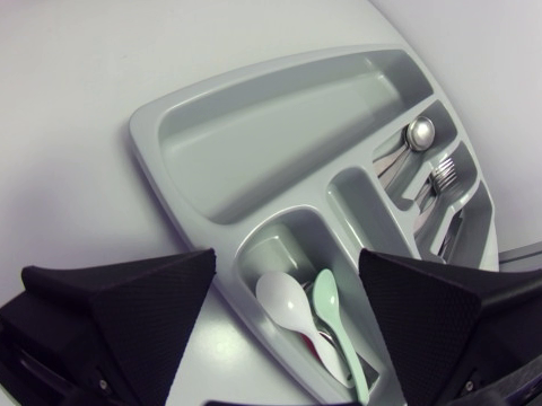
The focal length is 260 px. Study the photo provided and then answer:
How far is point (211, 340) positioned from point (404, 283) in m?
0.117

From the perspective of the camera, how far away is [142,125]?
4.72 inches

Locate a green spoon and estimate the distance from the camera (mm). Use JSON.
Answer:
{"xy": [331, 310], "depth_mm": 157}

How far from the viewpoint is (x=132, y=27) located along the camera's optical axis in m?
0.163

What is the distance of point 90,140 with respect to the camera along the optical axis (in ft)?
0.436

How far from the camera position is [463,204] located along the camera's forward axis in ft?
0.837

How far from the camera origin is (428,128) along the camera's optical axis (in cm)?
28.7

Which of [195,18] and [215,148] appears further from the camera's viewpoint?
[195,18]

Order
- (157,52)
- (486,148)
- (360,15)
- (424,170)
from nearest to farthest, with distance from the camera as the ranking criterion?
(157,52) < (424,170) < (360,15) < (486,148)

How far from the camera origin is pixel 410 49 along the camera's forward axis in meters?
0.457

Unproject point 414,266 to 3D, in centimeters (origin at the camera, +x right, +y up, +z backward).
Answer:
(4.2, -1.9, -6.5)

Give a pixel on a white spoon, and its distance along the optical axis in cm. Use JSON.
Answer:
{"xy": [280, 303], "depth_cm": 13.7}

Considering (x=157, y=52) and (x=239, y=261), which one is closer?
(x=239, y=261)

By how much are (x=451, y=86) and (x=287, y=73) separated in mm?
560

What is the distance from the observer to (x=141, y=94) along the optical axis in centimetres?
15.6

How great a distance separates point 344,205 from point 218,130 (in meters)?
0.109

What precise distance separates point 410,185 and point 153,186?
225 mm

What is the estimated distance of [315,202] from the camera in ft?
0.480

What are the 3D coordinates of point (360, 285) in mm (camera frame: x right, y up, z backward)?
(56, -53, -149)
